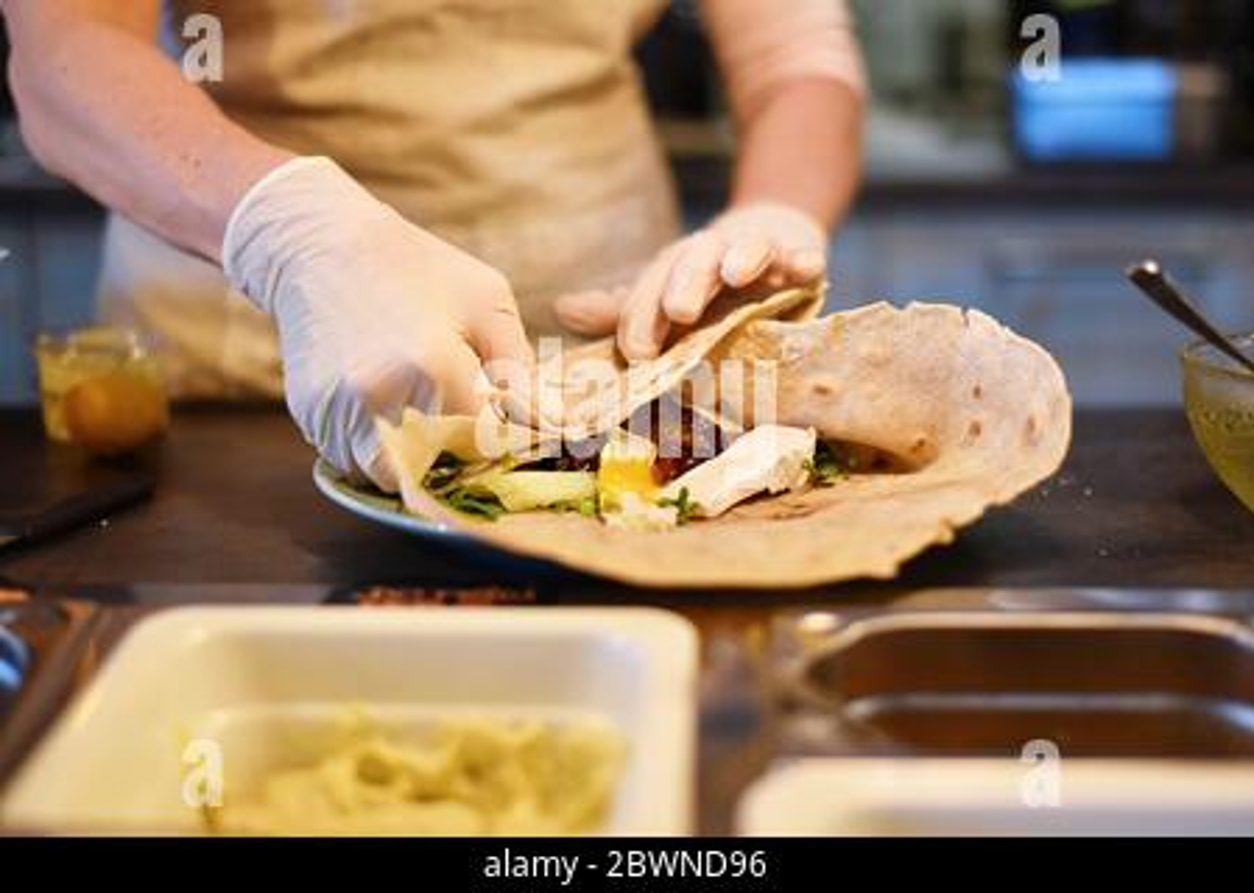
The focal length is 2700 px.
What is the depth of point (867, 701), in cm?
99.9
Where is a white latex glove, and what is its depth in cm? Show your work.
Location: (367, 311)
Opposite edges: (249, 191), (467, 411)
Apparent span = √((467 - 249)² + (411 - 191)²) = 310 px
Real span ≈ 13.5 cm
Distance from the camera = focal length × real span / apparent span = 2700 × 13.5 / 310 = 117.6 cm
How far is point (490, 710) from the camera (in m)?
0.97
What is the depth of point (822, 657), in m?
0.99
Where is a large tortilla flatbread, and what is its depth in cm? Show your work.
Location: (850, 394)
Opposite edges: (448, 523), (1057, 372)
Apparent span = √((1057 - 448)² + (523 - 372)²) = 627 px
Real span ≈ 26.5 cm
Distance from the camera = focal length × real span / apparent span = 2700 × 26.5 / 627 = 114.1 cm
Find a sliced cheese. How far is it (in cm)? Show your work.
Location: (749, 470)
Opposite edges: (663, 498), (814, 442)
Apparent span = √((814 - 663)² + (498 - 442)²) = 161 px
Real span ≈ 6.8 cm
Distance from the camera = focal length × real span / apparent span = 2700 × 6.8 / 161 = 114.0 cm
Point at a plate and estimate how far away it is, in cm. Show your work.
Location: (431, 528)
Opposite edges: (314, 478), (579, 576)
Apparent span = √((579 - 314)² + (576 - 478)²) = 283 px
Real span ≈ 11.5 cm
Distance from the camera = focal length × real span / apparent span = 2700 × 11.5 / 283 = 109.7 cm
